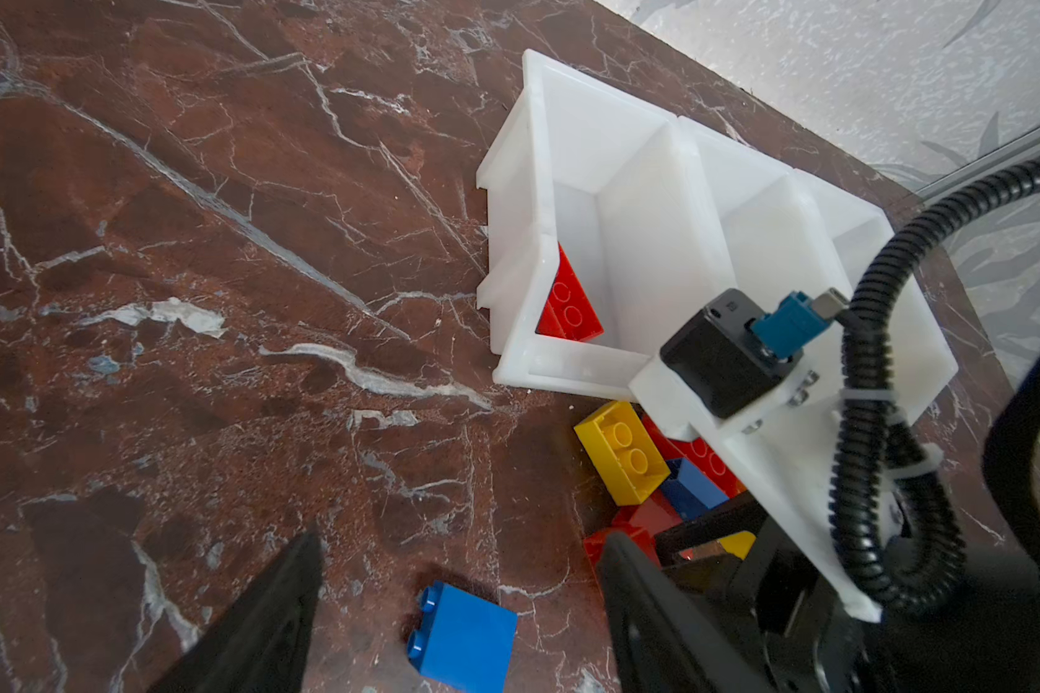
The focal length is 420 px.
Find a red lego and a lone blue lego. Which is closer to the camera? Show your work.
Red lego: at (569, 309), depth: about 26.4 cm
Lone blue lego: at (463, 631), depth: about 18.2 cm
Depths: 18.2 < 26.4
Closer: lone blue lego
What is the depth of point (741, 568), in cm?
14.5
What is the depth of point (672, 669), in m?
0.07
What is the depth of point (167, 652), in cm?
15.6
